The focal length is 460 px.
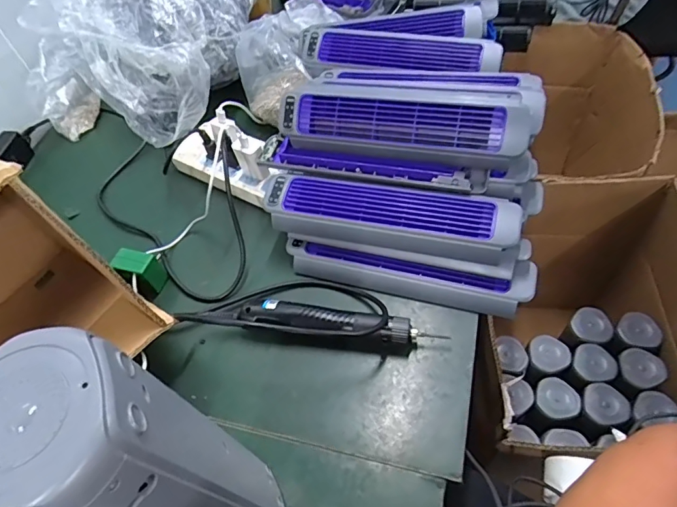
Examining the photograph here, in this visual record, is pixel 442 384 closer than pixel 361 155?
Yes

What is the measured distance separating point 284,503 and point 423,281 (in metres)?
0.279

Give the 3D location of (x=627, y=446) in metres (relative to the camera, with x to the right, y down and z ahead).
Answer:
(0.201, 0.135, 0.320)

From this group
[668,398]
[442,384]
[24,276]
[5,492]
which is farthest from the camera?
[668,398]

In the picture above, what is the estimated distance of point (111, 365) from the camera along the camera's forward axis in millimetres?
209

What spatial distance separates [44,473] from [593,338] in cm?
98.1

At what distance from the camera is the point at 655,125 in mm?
979

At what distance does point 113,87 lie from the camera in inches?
30.78

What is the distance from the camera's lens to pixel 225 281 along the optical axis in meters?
0.604

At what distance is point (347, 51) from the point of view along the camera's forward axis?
2.352 feet

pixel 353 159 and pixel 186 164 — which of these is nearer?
pixel 353 159

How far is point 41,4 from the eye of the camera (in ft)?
2.288

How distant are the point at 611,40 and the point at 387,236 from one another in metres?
0.981

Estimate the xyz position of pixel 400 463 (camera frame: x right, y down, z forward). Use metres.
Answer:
(0.062, 0.208, 0.453)

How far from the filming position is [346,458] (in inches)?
17.84

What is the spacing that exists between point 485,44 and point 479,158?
23.4 centimetres

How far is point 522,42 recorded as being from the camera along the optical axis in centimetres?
79.0

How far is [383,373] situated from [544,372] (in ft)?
1.788

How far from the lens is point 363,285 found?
56.7 centimetres

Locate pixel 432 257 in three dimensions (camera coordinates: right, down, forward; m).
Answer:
(0.110, 0.004, 0.535)

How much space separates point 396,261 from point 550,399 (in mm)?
528

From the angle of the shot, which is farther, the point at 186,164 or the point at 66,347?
the point at 186,164

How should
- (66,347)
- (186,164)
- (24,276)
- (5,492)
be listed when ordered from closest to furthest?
(5,492) → (66,347) → (24,276) → (186,164)
